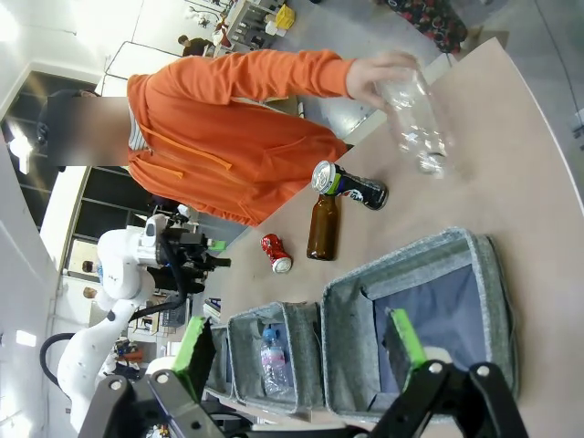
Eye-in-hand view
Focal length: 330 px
What distance is the spot at (297,347) from the camera at? 57.2 cm
Is it more than 200 cm from the camera to the spot at (265,297)? no
please estimate depth for the spot at (239,362) 78.4 cm
Which is nearer to the camera, would you say: the spot at (515,45) or the spot at (444,194)? the spot at (444,194)
Find the depth of the spot at (160,34). 446.2 cm
Can you tell how far the spot at (171,20) is from the camera? 428.9 cm
Measure the spot at (265,297) to the spot at (297,347), straight line. 35.3 cm
